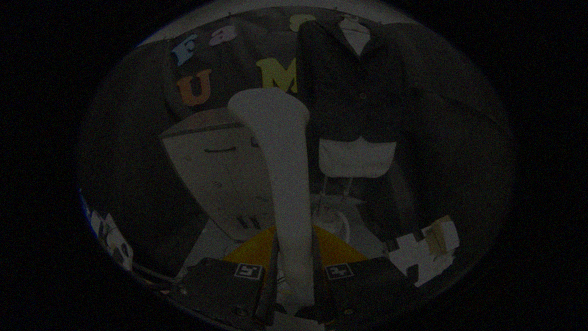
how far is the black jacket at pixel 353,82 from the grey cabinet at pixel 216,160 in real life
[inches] 22.2 inches
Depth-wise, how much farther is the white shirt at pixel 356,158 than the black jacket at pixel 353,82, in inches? 6.0 inches
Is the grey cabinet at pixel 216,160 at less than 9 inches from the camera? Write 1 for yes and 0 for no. 0
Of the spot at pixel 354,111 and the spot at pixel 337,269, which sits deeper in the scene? the spot at pixel 354,111
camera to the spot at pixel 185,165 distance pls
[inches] 17.8 inches
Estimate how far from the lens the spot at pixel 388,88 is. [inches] 15.4 inches
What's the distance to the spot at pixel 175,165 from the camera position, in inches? 17.5 inches
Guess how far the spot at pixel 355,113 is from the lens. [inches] 18.0 inches
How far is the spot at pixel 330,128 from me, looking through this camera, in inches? 19.4 inches
